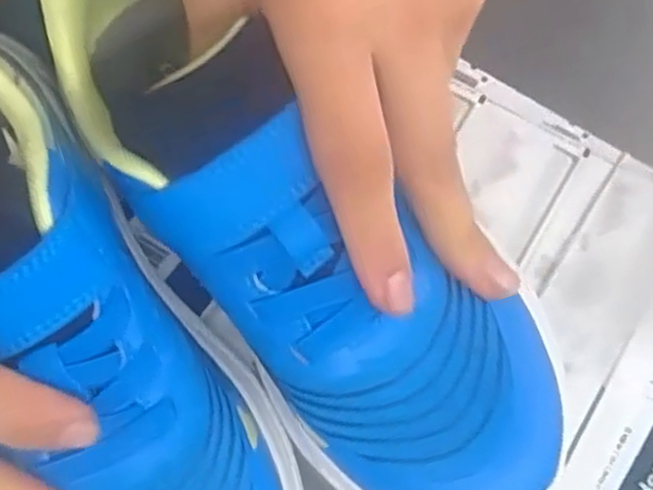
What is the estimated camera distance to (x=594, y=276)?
0.274 metres

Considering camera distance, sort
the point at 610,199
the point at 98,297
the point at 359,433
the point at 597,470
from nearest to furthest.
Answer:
1. the point at 98,297
2. the point at 359,433
3. the point at 597,470
4. the point at 610,199

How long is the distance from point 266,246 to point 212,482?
0.071 meters

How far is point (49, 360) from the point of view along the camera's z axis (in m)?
0.192

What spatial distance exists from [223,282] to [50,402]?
5.6 cm

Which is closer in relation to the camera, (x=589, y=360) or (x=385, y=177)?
(x=385, y=177)

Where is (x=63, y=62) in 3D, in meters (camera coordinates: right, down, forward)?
(-0.079, -0.055, 0.228)

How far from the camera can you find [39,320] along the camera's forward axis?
0.620 ft

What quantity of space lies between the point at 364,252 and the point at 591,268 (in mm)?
108

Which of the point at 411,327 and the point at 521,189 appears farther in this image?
the point at 521,189

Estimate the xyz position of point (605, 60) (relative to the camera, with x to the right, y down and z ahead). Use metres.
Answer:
(0.176, -0.117, 0.495)

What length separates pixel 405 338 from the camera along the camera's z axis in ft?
0.719

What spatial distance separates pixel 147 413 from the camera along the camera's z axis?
0.689ft

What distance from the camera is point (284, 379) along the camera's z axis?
0.725 feet

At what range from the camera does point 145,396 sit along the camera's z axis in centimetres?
20.8

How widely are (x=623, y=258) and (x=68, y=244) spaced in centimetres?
18.7

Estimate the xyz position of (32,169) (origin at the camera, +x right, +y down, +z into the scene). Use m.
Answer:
(-0.073, -0.019, 0.188)

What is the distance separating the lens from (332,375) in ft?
0.710

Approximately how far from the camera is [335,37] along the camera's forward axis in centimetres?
18.2

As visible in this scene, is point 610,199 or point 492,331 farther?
point 610,199

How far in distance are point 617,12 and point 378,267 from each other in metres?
0.358

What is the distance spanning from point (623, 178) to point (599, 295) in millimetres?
46

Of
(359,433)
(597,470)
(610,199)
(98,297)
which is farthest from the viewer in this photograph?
(610,199)
